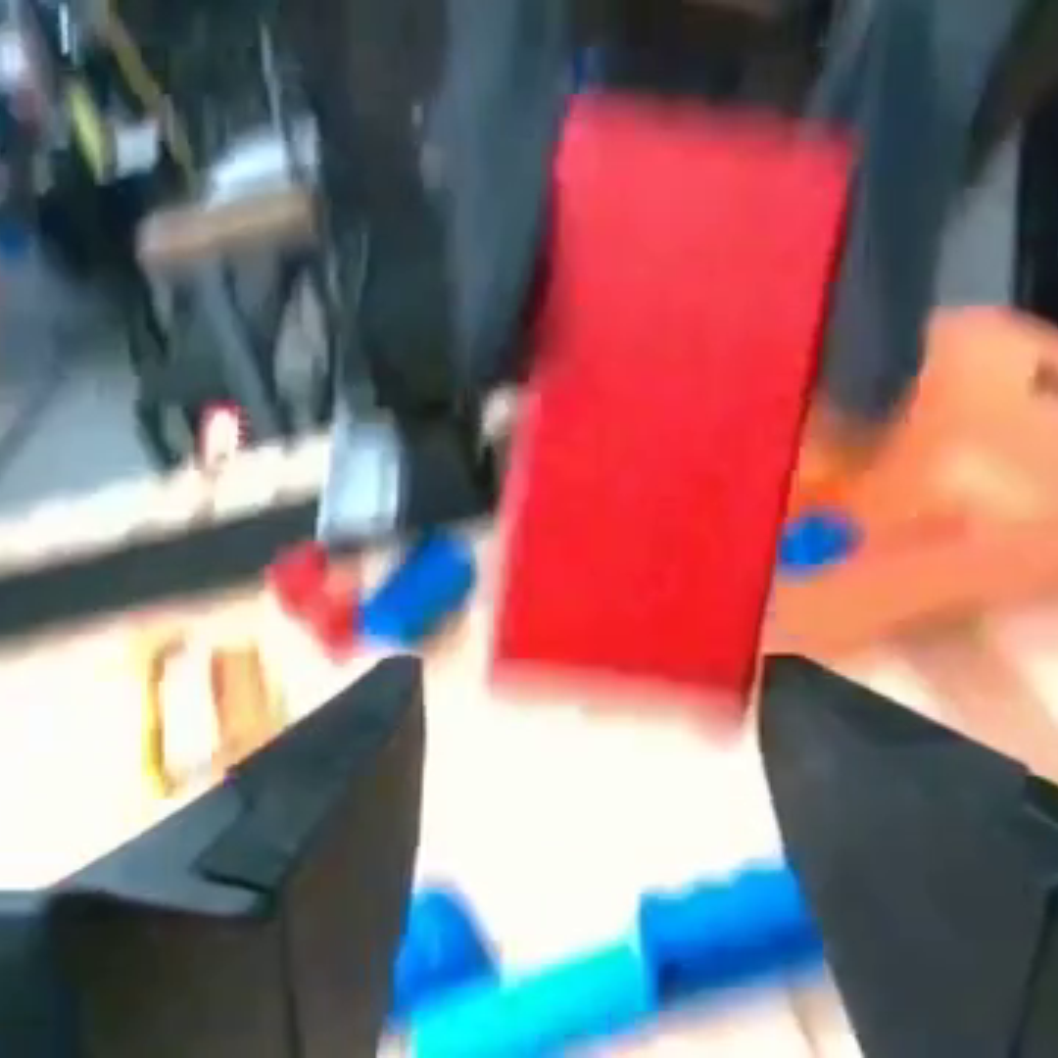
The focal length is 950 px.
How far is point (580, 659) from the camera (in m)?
0.105
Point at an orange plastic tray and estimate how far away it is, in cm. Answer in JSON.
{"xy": [980, 430], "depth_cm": 50.5}
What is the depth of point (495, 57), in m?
0.100
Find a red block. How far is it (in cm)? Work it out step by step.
Location: (700, 195)
Opposite edges: (529, 380), (799, 421)
Apparent span = sqrt((799 - 529)**2 + (421 - 380)**2) = 273 px
True span ~ 2.8 cm
Distance = focal length * true span / apparent span = 950 * 2.8 / 273 = 9.7 cm
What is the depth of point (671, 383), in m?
0.099
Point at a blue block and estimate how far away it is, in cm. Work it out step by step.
Location: (424, 589)
Opposite edges: (373, 640), (465, 548)
Apparent span = sqrt((465 - 373)**2 + (640 - 548)**2) = 130 px
True span ~ 7.2 cm
Distance = focal length * true span / apparent span = 950 * 7.2 / 130 = 52.6 cm
